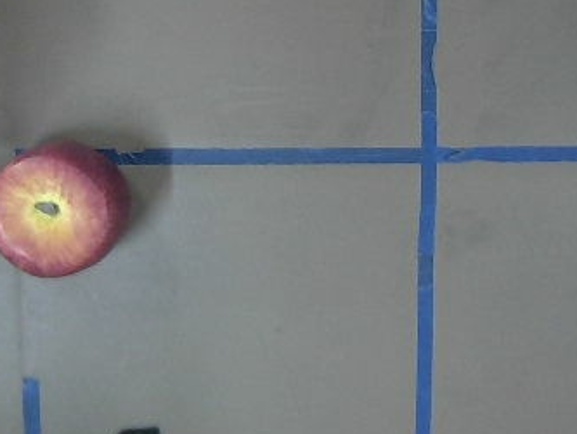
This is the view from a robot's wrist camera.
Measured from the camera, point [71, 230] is 43.7cm away.
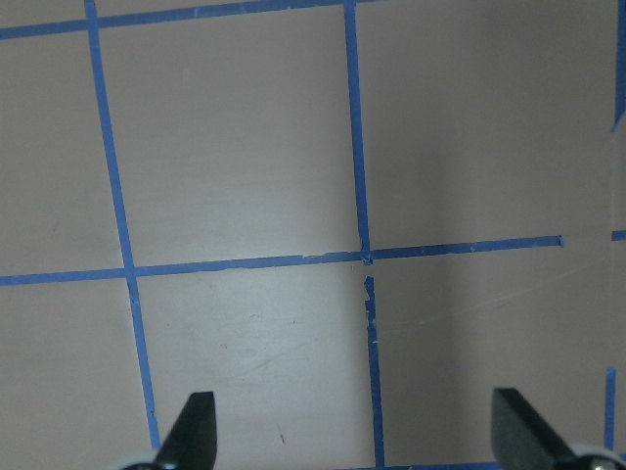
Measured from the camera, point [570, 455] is 11.0cm away.
